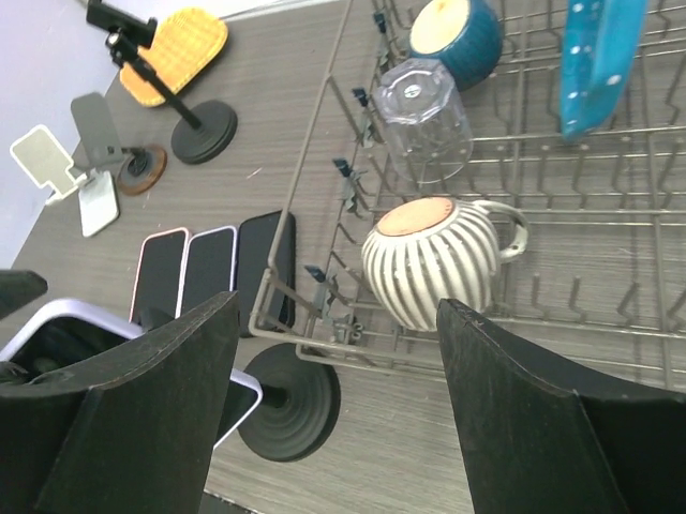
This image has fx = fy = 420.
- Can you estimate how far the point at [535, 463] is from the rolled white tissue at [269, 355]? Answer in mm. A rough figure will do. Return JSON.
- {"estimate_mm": null}
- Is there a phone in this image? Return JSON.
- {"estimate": true}
